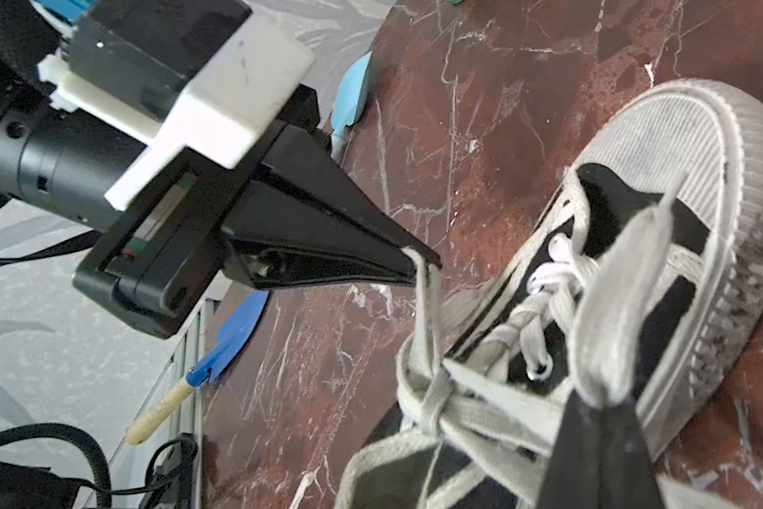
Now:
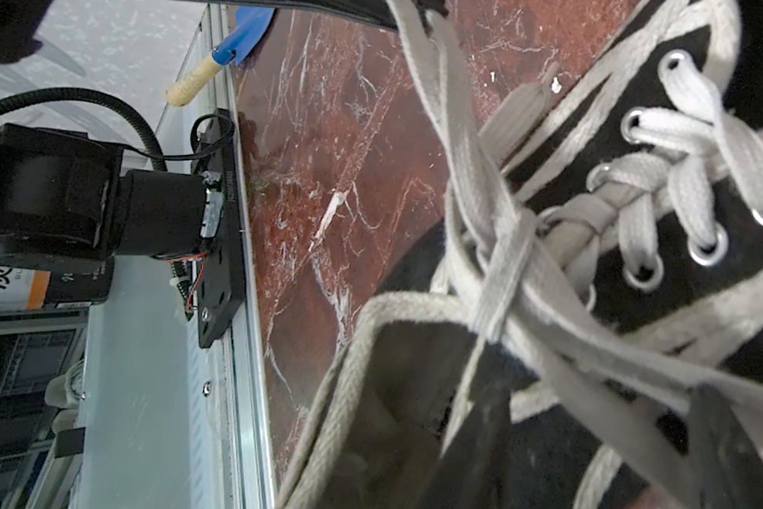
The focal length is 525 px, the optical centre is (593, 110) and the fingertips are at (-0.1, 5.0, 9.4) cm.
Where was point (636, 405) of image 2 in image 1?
[537, 463]
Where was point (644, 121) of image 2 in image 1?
[537, 274]
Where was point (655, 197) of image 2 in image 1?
[542, 315]
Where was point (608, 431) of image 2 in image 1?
[521, 485]
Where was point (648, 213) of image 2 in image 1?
[538, 326]
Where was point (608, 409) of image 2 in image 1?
[520, 468]
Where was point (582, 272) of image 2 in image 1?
[498, 376]
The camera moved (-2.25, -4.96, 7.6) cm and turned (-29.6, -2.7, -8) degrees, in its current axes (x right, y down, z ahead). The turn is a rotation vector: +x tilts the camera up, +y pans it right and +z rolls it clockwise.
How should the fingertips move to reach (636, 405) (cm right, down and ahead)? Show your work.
In image 1: (537, 463)
Lens distortion: small
With the camera's turn undone = (537, 463) rotated by (29.6, 2.7, 8) degrees = (546, 142)
Shift in y = 142 - 405 = -263 px
Pixels from centre = 142 - 110 = 32 px
Depth = (focal length * move down - pixels from centre * move ahead) / shift = (525 * (-4.96) - 32 * 7.6) / (-263) = (-2604 - 243.2) / (-263) = -2847.2 / (-263) = 10.8 cm
Right of the camera: about 0.9 cm
Down from the camera: about 5.7 cm
From the fingertips = (right, down, depth) - fingertips = (0.9, 5.7, 10.8) - (-0.1, 5.0, 9.4) = (1.0, 0.7, 1.4) cm
Between the fingers? maybe
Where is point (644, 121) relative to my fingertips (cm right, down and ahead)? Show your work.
In image 1: (537, 274)
Lens distortion: small, but non-square pixels can throw off triangulation
Estimated depth: about 12.2 cm
Right of the camera = (x - centre x) * depth / focal length = (644 - 593) * 12.2 / 525 = 1.2 cm
Down from the camera = (y - centre y) * depth / focal length = (121 - 110) * 12.2 / 525 = 0.3 cm
From the fingertips = (right, down, depth) - fingertips = (1.2, 0.3, 12.2) - (-0.1, 5.0, 9.4) = (1.3, -4.7, 2.8) cm
Between the fingers? no
